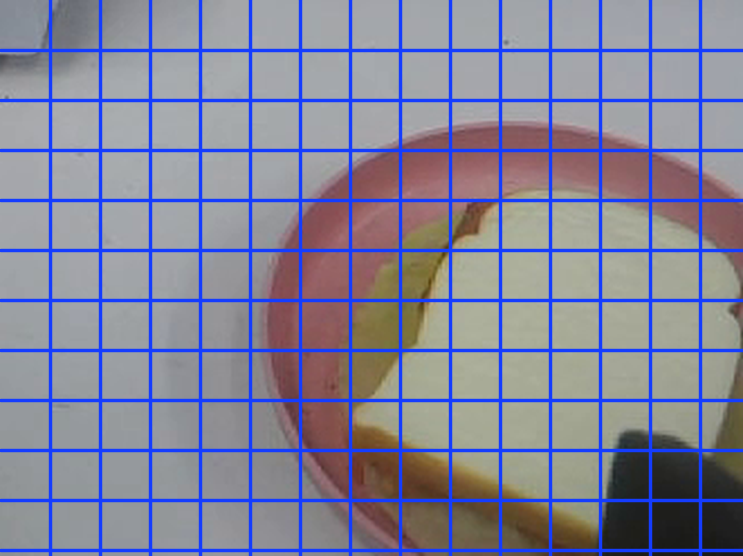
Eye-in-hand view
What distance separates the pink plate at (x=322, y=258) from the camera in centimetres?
44.0 cm
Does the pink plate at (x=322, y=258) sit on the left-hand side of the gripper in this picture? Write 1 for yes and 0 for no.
0
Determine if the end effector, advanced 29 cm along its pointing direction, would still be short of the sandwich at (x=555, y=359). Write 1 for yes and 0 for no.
0
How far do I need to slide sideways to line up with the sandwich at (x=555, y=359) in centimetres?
right by 9.3 cm
